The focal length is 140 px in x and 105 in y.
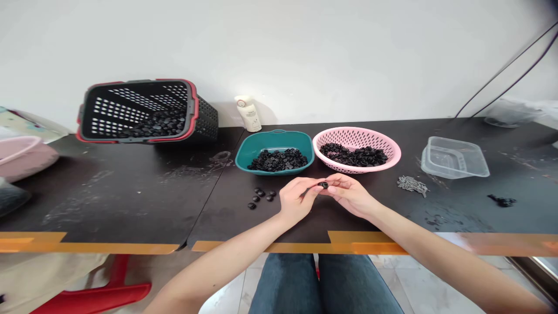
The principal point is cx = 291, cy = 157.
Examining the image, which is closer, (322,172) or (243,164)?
(243,164)

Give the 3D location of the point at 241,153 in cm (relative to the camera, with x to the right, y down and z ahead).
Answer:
(-14.5, -1.5, 40.1)

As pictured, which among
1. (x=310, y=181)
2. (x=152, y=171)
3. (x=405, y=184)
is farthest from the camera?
(x=152, y=171)

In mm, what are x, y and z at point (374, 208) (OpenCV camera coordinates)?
(152, 124, 250)

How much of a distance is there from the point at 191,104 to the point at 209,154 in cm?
22.4

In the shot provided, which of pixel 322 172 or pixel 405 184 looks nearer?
pixel 405 184

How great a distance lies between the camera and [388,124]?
0.571 m

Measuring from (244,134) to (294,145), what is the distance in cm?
27.3

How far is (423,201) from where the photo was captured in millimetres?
339

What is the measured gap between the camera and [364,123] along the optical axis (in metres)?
0.579

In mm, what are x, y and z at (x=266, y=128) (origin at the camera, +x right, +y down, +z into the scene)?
(-118, -184, 658)

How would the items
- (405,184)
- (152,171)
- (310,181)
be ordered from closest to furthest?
(310,181), (405,184), (152,171)

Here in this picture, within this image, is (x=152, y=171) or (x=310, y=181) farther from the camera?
(x=152, y=171)

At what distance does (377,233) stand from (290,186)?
233 millimetres

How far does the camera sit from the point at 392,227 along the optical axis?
0.248 m

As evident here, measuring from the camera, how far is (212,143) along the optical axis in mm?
571

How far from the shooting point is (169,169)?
0.475 meters

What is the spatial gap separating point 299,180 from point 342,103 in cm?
52.4

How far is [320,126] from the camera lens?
0.646 meters

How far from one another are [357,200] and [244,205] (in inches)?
10.38

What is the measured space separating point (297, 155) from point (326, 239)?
0.951 ft

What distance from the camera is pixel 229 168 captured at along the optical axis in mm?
452

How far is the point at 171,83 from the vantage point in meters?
0.423
